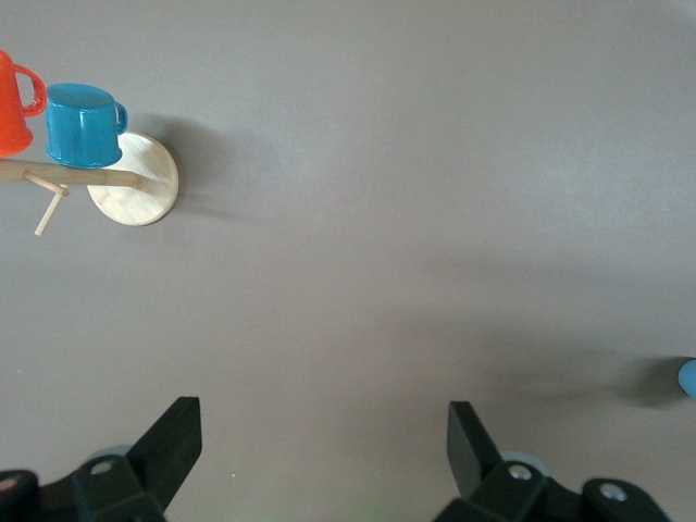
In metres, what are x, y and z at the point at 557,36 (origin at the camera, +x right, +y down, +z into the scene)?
(0.269, -0.300, 0.546)

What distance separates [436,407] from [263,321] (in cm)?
29.2

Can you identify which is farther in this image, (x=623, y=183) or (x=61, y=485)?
(x=623, y=183)

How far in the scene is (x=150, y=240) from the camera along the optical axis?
613mm

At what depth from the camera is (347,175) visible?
1.926 ft

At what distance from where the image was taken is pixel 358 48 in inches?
21.97

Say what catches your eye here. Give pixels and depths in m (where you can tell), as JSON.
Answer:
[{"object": "teal mug", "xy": [82, 125], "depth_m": 0.440}, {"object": "red mug", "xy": [16, 102], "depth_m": 0.343}, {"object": "round wooden stand", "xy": [134, 179], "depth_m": 0.579}, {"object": "blue cup", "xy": [687, 378]}]

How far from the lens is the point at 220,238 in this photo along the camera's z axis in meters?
0.609

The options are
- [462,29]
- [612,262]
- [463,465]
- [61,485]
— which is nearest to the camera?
[61,485]

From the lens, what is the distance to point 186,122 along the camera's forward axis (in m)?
0.583

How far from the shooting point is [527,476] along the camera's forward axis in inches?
4.02

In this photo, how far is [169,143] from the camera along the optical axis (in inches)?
23.17

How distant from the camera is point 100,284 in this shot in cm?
62.7

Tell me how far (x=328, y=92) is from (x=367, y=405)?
456mm

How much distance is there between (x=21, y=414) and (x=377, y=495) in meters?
0.584

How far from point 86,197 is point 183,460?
1.951 ft

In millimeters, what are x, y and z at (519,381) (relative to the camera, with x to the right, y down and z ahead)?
(251, 173, 628)

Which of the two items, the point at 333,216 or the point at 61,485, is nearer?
the point at 61,485
